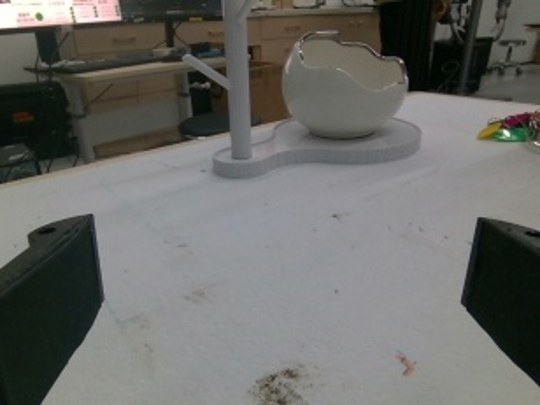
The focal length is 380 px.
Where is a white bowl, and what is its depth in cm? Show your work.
Pixel: (346, 83)
Edges: (287, 66), (395, 112)
Size in the image = √((395 − 287)² + (112 − 66)²) = 117 px
True size ≈ 12.4 cm
Depth = focal length × true size ÷ size in the image = 380 × 12.4 ÷ 117 = 40.3 cm
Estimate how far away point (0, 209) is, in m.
0.333
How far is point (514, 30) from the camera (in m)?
3.584
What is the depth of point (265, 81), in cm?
228.1
